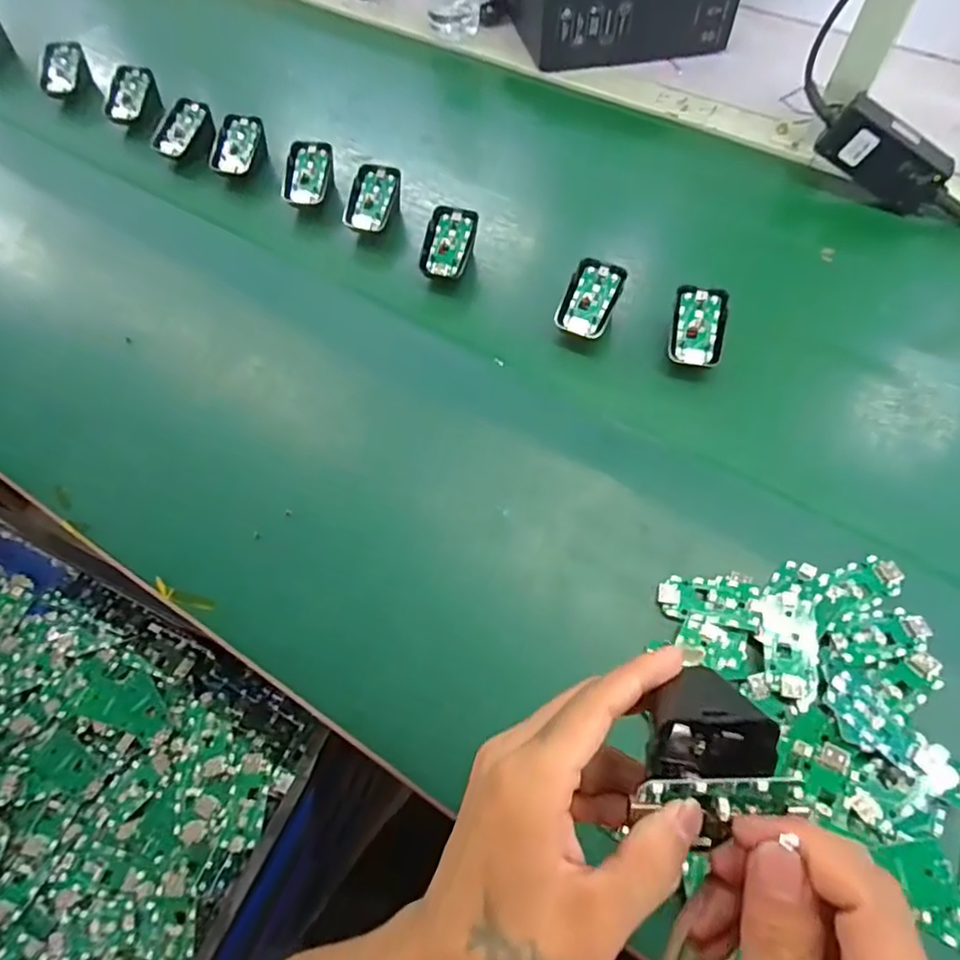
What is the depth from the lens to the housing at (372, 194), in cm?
59.3
